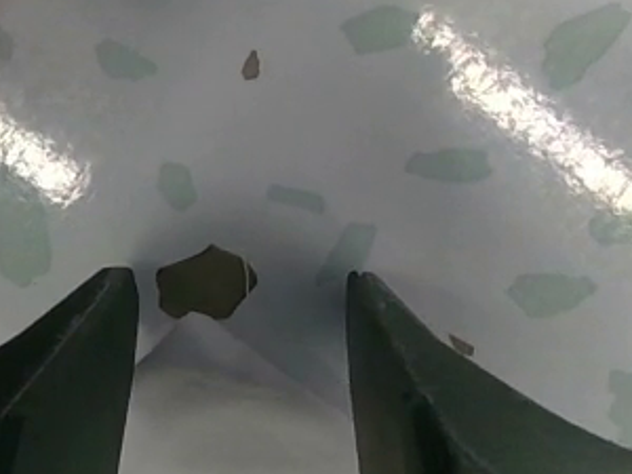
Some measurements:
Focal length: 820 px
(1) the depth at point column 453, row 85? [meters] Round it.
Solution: 0.14 m
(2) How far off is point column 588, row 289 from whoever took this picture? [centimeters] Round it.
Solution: 15 cm
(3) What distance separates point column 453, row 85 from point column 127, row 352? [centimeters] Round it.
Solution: 7 cm
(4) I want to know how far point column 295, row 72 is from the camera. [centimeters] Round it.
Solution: 14 cm
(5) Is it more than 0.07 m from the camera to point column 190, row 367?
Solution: yes
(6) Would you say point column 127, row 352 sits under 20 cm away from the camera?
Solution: yes
